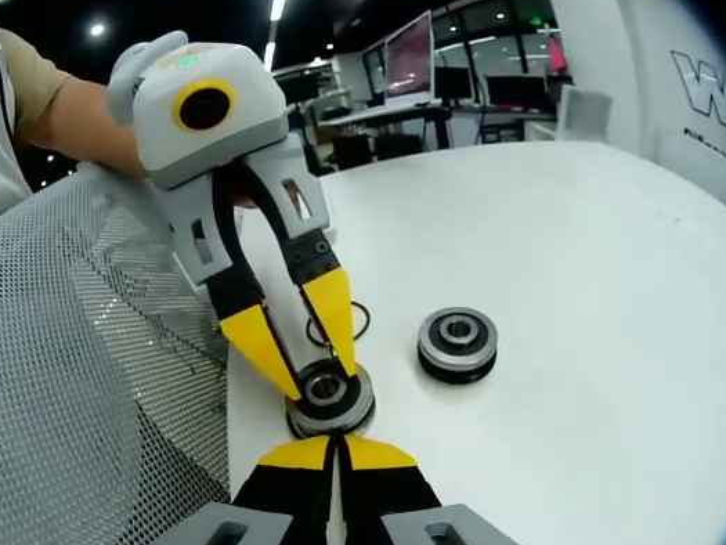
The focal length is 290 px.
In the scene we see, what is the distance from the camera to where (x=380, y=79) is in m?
3.839

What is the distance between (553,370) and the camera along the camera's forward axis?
0.424ft

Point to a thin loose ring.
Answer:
(360, 311)

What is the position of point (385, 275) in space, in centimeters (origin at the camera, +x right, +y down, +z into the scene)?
(1.7, 0.3, 23.0)

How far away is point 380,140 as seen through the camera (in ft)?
8.377

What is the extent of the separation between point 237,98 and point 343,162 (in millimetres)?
3215

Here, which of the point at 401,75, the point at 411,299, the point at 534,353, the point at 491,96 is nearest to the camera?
the point at 534,353

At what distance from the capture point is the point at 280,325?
20.0cm

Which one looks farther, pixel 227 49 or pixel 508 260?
pixel 508 260

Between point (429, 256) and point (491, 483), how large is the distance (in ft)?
0.595

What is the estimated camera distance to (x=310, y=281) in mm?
128

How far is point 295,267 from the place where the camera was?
12.9cm

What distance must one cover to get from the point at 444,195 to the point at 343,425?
315 millimetres

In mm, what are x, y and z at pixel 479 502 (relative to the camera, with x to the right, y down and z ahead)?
(50, 91, 84)

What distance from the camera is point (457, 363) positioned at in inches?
5.03

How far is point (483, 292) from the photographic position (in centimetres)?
19.3

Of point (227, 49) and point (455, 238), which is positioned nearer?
point (227, 49)
